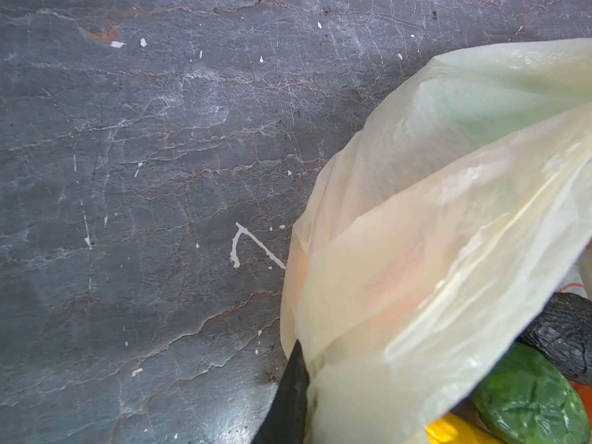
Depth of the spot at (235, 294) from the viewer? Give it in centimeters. 16 centimeters.
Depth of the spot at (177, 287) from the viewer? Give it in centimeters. 15 centimeters.
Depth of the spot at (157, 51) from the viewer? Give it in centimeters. 17 centimeters.
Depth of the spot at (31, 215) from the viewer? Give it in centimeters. 14 centimeters.
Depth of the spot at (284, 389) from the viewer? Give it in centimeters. 7 centimeters.
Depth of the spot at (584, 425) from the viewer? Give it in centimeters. 14 centimeters.
